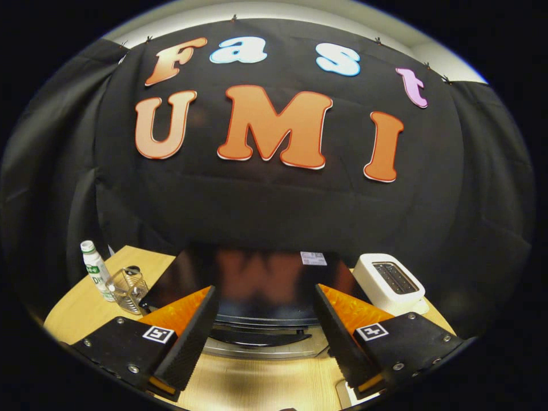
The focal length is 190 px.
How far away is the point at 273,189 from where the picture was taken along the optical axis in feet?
1.993

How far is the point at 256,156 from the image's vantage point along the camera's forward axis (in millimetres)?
579

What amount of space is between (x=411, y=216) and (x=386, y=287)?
0.518 m

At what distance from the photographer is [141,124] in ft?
1.753

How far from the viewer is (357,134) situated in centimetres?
56.1

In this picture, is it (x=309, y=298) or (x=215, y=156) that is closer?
(x=309, y=298)

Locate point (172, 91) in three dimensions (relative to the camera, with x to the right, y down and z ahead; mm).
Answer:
(-376, -507, 503)

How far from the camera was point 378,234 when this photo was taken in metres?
0.656

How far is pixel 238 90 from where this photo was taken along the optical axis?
1.682 ft

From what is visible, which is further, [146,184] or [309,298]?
[146,184]

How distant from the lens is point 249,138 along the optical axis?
56.1 cm

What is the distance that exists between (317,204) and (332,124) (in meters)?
0.317

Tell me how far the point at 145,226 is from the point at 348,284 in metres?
0.788

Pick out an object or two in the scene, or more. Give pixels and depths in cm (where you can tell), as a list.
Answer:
- desk [81, 311]
- white toaster [388, 282]: 30.7 cm
- small clear glass container [128, 288]
- oven [258, 279]: 25.5 cm
- white bottle [95, 273]
- silver handle bar [264, 347]

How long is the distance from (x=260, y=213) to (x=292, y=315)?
0.465 m

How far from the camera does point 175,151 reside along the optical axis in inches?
22.54

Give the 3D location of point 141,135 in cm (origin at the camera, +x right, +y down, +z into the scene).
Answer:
(-50.9, -32.4, 54.9)

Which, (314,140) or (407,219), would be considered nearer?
(314,140)
